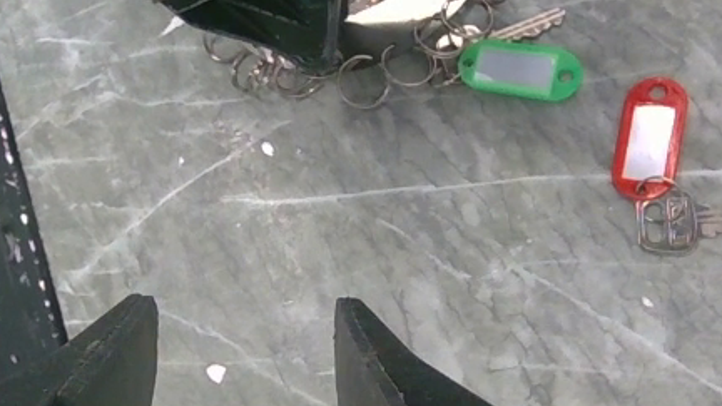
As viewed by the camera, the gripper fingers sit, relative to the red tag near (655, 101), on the left.
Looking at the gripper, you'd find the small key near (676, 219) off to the right in this shot.
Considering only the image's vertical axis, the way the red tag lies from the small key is up.
